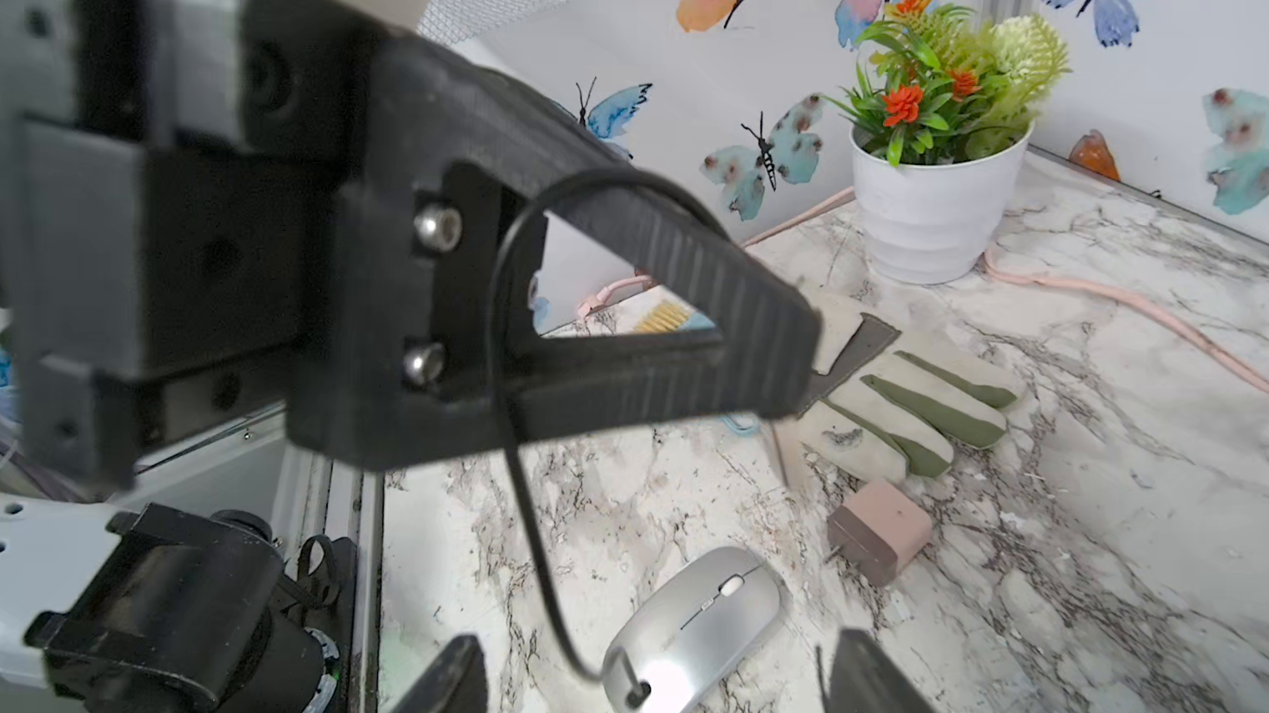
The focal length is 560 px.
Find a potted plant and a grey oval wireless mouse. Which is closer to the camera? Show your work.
Potted plant: pixel (941, 103), depth ≈ 38.8 cm
Grey oval wireless mouse: pixel (707, 614), depth ≈ 31.3 cm
Comparison: 31.3 < 38.8
Closer to the camera: grey oval wireless mouse
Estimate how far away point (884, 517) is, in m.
0.33
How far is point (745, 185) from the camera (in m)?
0.63
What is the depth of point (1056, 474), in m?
0.35
